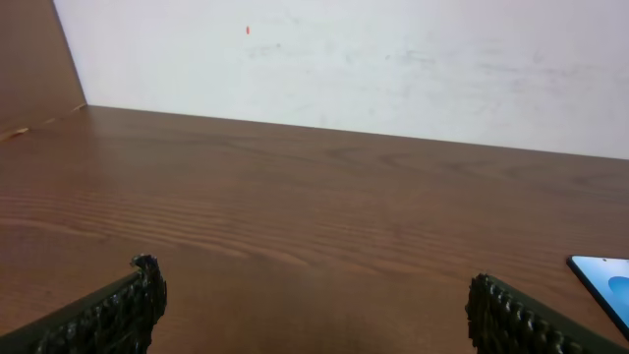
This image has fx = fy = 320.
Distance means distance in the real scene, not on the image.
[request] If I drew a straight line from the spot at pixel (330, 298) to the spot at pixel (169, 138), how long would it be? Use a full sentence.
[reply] Taking depth into account, the spot at pixel (330, 298) and the spot at pixel (169, 138) are 16.0 inches apart.
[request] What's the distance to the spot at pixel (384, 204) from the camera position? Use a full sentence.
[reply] The spot at pixel (384, 204) appears at a camera distance of 16.5 inches.
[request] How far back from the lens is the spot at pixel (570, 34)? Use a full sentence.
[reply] Along the camera's viewing axis, the spot at pixel (570, 34) is 19.4 inches out.
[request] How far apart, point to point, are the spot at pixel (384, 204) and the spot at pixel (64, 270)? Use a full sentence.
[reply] In the real scene, the spot at pixel (384, 204) and the spot at pixel (64, 270) are separated by 13.8 inches, point to point.
